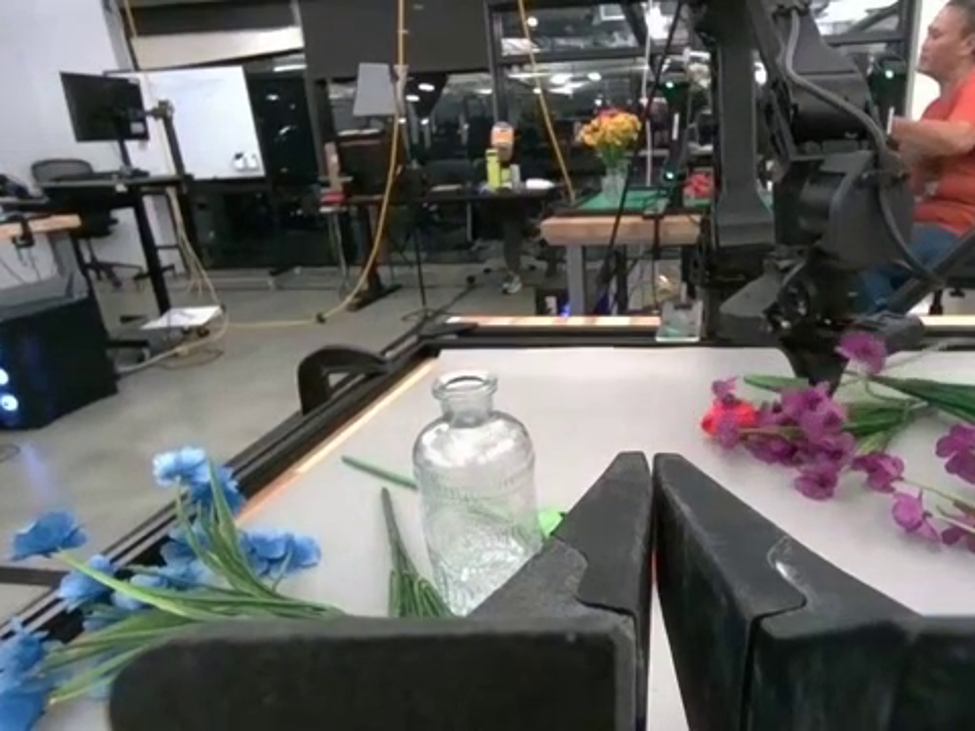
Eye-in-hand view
Would the blue bloom at (55, 535) lead if the purple flower at (862, 348) and the blue bloom at (55, 535) got reeled in toward the camera together?
Answer:
yes
Does a push to the left in the image carry the vase at (474, 455) toward or away from the blue bloom at (55, 535)?
Answer:
toward
If a tool sweeps the blue bloom at (55, 535) rightward in the camera image, does the blue bloom at (55, 535) get closer to the vase at (474, 455)?
Answer:
yes
Reading the photo left to right like a line of English text, do you come to the purple flower at (862, 348) before or after the photo's centre?
Answer:
after
If the screen darkens row by row starting at the bottom, which of the blue bloom at (55, 535) or the purple flower at (862, 348) goes dark first?
Answer:
the blue bloom
Moving straight at a fixed speed, which of the purple flower at (862, 348) or the blue bloom at (55, 535) would take the camera more seconds to touch?
Answer:
the purple flower
